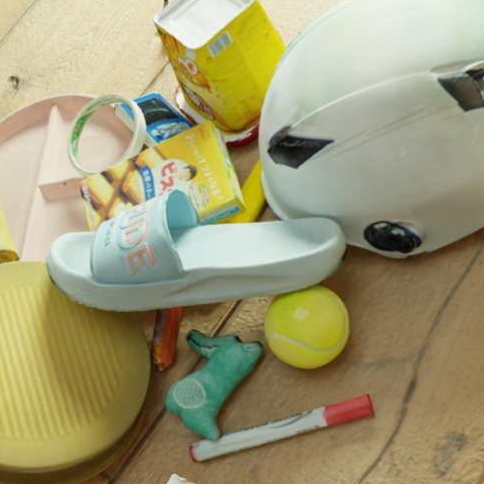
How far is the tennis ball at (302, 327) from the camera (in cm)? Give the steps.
Edges: (263, 327), (350, 327)
Real size across the view ≈ 6.7 cm
Size in pixels = 350 - 263 = 87 px
Focal length ≈ 910 px
Depth = focal length · real size / size in pixels = 910 · 6.7 / 87 = 70.1 cm
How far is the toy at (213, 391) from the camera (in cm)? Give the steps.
Edges: (235, 334), (201, 436)
Real size across the view ≈ 8.7 cm
Size in pixels = √((235 - 201)² + (436 - 334)²) = 108 px
Depth = focal length · real size / size in pixels = 910 · 8.7 / 108 = 73.3 cm
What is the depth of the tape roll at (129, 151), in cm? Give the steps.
Edges: (97, 96), (97, 174)
Real size across the view ≈ 7.5 cm
Size in pixels = 174 - 96 = 78 px
Depth = focal length · real size / size in pixels = 910 · 7.5 / 78 = 87.5 cm
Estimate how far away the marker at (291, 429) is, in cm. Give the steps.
Edges: (189, 455), (372, 404)
Real size across the view ≈ 14.4 cm
Size in pixels = √((372 - 189)² + (455 - 404)²) = 190 px
Depth = focal length · real size / size in pixels = 910 · 14.4 / 190 = 69.0 cm
